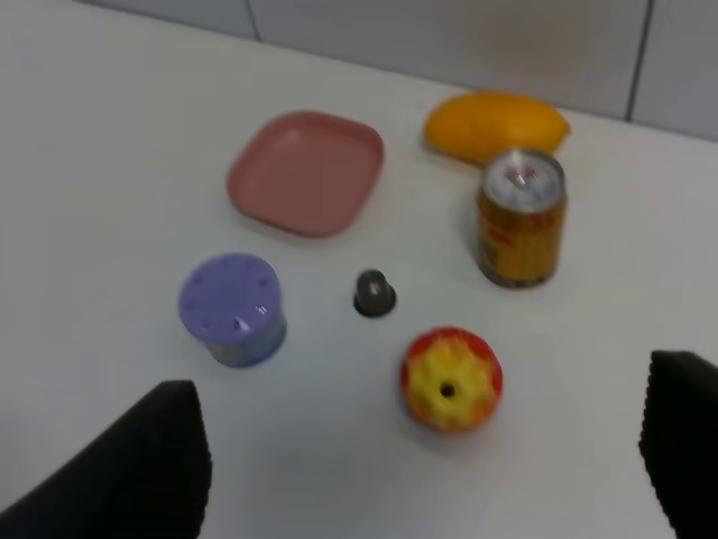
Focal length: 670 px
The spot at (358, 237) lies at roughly 0.596 meters from the camera.
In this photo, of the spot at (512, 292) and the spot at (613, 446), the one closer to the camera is the spot at (613, 446).
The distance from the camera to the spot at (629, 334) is 0.508 meters.
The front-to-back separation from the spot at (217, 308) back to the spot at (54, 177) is 0.201 meters.
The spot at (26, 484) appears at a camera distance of 0.484 meters.
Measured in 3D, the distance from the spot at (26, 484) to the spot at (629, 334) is 0.451 meters.
